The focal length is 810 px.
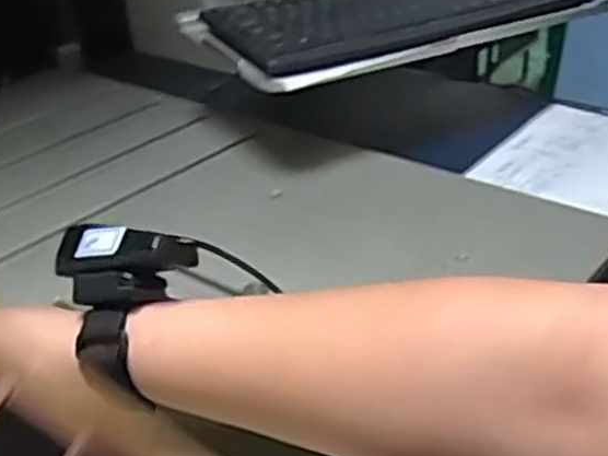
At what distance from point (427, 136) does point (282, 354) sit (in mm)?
559

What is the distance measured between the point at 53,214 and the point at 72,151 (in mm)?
124

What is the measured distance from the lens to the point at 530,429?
1.037 ft

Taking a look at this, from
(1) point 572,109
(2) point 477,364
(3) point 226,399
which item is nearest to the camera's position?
(2) point 477,364

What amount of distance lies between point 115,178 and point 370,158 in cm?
23.2

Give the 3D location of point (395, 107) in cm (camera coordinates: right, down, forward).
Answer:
(10.1, -13.2, 88.5)

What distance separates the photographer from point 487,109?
906mm

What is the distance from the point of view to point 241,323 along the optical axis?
386 millimetres

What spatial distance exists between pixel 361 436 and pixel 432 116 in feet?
1.926

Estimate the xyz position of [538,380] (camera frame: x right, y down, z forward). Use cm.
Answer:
(9.3, 6.0, 31.2)

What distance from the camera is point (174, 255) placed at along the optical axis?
1.320 ft

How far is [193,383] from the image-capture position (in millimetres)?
390

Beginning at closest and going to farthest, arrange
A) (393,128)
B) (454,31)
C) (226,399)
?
(226,399) < (454,31) < (393,128)

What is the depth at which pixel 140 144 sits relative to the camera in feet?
2.609

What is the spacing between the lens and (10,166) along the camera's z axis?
80.3 cm

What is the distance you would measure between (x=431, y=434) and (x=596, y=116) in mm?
533

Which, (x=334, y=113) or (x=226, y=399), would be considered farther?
(x=334, y=113)

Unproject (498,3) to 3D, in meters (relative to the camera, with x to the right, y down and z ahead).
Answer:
(0.185, -0.214, 0.761)

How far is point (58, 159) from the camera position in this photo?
31.65 inches

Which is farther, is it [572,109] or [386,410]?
[572,109]

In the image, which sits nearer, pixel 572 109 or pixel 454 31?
pixel 454 31

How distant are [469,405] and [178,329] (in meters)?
0.146

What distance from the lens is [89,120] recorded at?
2.848 ft
